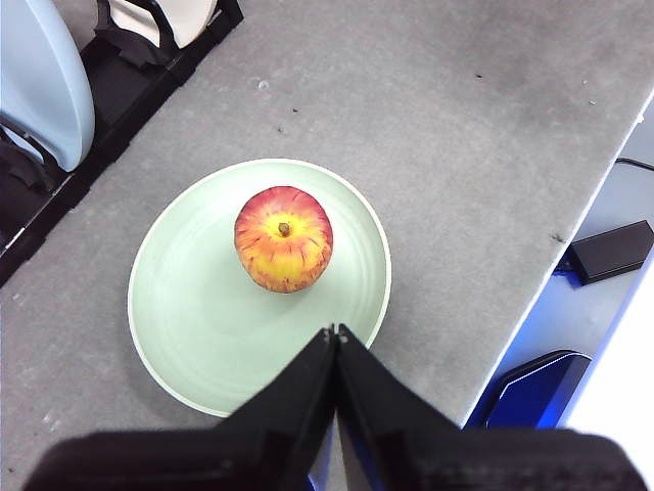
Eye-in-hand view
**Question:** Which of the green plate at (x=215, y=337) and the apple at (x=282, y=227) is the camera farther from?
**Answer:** green plate

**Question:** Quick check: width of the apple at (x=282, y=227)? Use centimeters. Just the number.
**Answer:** 6.4

